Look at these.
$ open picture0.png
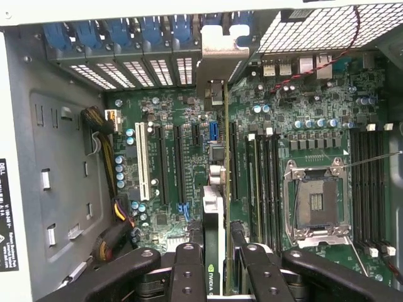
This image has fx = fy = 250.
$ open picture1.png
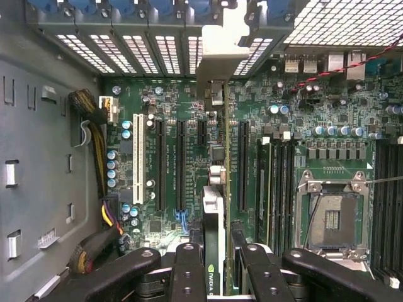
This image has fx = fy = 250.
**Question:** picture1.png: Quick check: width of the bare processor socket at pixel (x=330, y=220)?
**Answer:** The real-world width of the bare processor socket at pixel (x=330, y=220) is close to 7.7 cm.

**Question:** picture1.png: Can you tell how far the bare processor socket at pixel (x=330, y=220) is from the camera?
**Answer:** Measured from the camera, the bare processor socket at pixel (x=330, y=220) is 25.4 cm away.

